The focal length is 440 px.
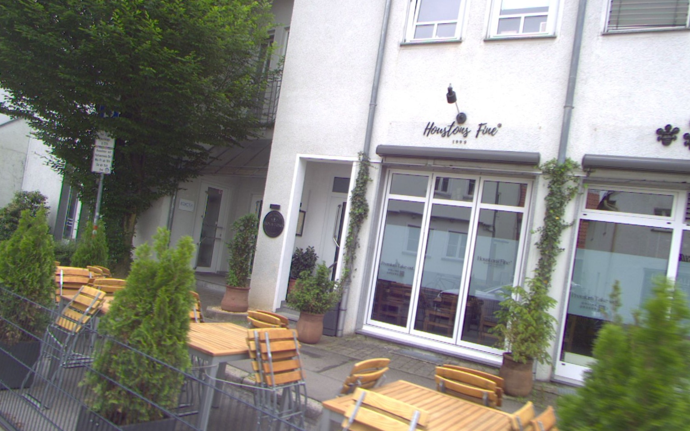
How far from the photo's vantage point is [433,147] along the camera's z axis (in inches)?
275

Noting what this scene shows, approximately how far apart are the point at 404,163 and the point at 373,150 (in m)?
0.63

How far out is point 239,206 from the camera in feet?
39.4

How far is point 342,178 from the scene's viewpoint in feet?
29.7

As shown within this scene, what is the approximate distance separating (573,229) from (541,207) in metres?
0.52

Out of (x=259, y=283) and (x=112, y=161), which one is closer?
(x=259, y=283)

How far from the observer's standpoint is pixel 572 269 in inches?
235

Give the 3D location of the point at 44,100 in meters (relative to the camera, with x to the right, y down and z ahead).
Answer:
(-5.59, -2.04, 8.64)

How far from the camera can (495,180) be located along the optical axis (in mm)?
6774

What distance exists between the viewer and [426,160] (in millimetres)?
7048

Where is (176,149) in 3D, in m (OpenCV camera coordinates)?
(-3.46, -1.29, 9.37)

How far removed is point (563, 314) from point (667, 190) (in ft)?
6.78

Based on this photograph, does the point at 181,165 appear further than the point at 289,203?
Yes

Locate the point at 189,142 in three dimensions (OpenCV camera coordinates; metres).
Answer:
(-3.06, -1.38, 8.98)

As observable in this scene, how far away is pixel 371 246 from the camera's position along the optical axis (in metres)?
7.34

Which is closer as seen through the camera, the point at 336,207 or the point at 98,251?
the point at 98,251

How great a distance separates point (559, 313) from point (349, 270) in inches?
126

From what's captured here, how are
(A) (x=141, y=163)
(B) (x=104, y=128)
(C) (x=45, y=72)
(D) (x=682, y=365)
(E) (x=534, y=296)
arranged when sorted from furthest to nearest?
(A) (x=141, y=163) > (B) (x=104, y=128) > (C) (x=45, y=72) > (D) (x=682, y=365) > (E) (x=534, y=296)

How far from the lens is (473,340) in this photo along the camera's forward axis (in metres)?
7.66

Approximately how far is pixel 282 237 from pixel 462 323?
351 centimetres

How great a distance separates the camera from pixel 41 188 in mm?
14376

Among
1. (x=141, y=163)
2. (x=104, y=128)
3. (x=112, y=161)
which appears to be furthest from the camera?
(x=141, y=163)

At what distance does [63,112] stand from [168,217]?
9.24 ft
